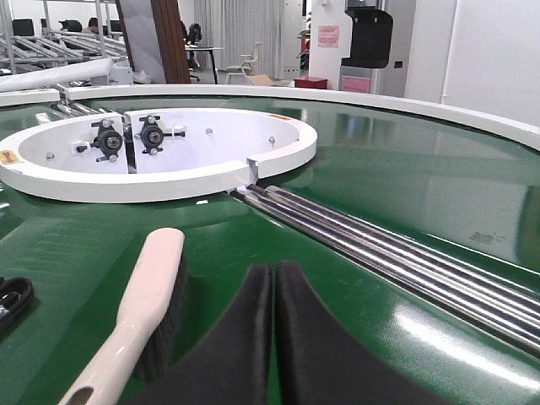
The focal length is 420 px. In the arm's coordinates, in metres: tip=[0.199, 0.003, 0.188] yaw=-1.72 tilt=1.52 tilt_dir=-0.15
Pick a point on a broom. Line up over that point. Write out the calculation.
Broom: at (141, 337)
Spot straight below the gripper: below the image
Error right in the image ~ -0.080 m
Error up in the image ~ 0.114 m
Image right, in the arm's axes = (cos(yaw), sin(yaw)) = (cos(-1.72), sin(-1.72)) = (-0.149, -0.989)
Image up, in the arm's axes = (-sin(yaw), cos(yaw)) = (0.989, -0.149)
Move = error right * image right + error up * image up = -0.080 * (-0.149, -0.989) + 0.114 * (0.989, -0.149) = (0.125, 0.062) m
New position = tip + move = (0.199, 0.003) + (0.125, 0.062) = (0.324, 0.065) m
Distance to move = sqrt(0.125**2 + 0.062**2) = 0.140 m
Lined up already (within 0.02 m)? 0.140 >= 0.02, so no
